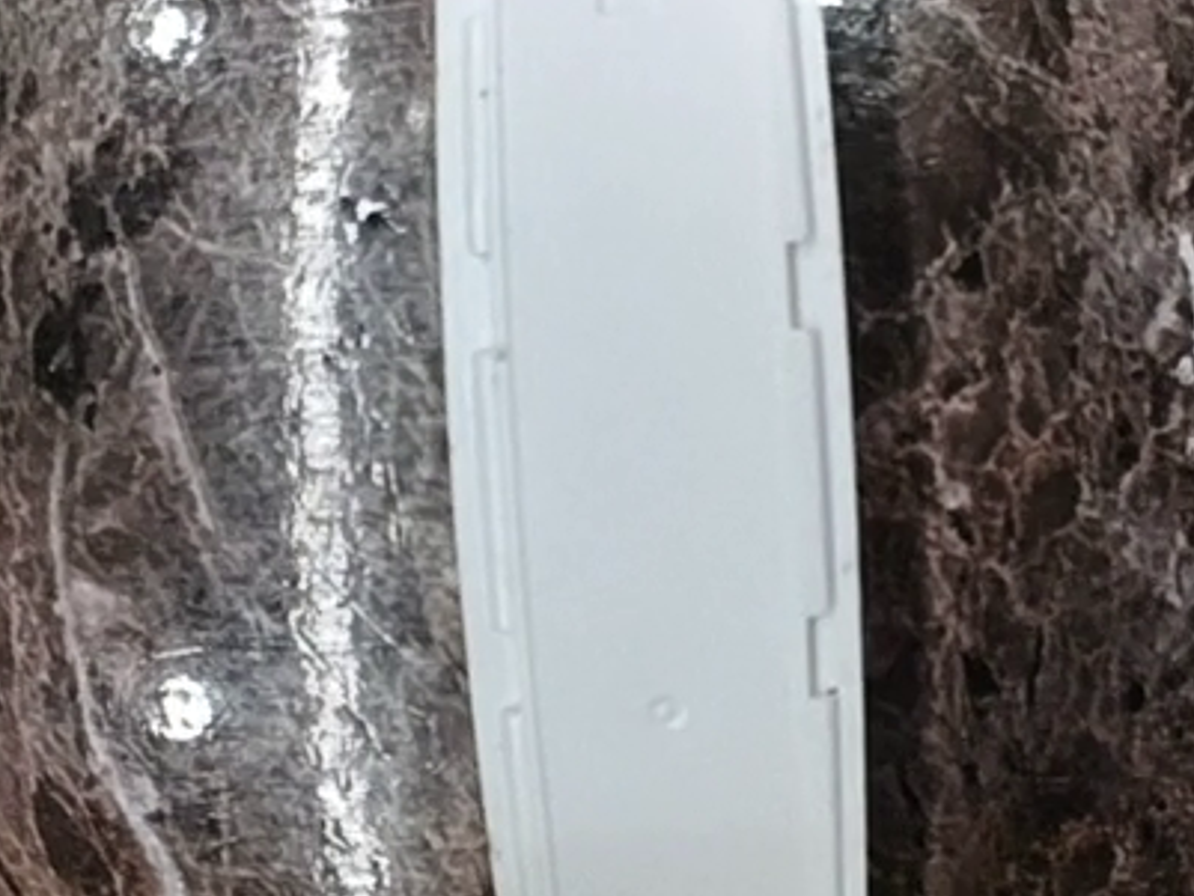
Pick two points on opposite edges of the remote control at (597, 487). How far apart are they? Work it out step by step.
True span ~ 2.8 cm
Edge pixels: (454, 496), (853, 472)
Span in pixels = sqrt((853 - 454)**2 + (496 - 472)**2) = 400 px
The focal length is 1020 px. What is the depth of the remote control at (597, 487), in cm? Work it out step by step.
Distance = focal length * true span / span in pixels = 1020 * 2.8 / 400 = 7.1 cm
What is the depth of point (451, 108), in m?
0.069
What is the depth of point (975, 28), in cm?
9.2
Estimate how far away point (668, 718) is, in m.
0.071
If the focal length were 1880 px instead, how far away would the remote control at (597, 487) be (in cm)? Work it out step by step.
Distance = focal length * true span / span in pixels = 1880 * 2.8 / 400 = 13.2 cm
